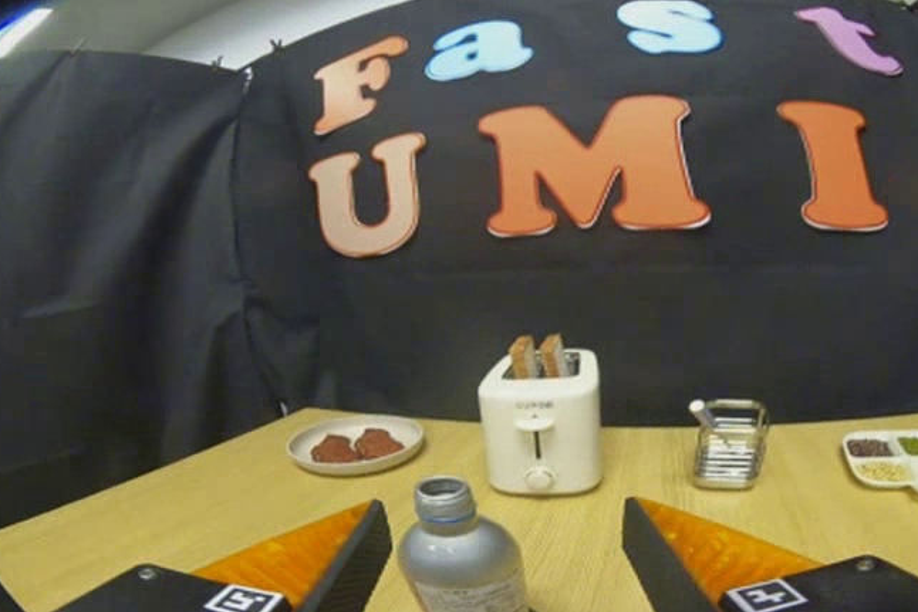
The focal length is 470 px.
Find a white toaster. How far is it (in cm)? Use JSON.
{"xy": [539, 412], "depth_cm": 50.7}
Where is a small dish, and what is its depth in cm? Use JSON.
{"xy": [343, 426], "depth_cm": 81.5}
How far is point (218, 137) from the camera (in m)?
0.92
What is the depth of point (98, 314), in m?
0.70
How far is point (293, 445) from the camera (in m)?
0.70
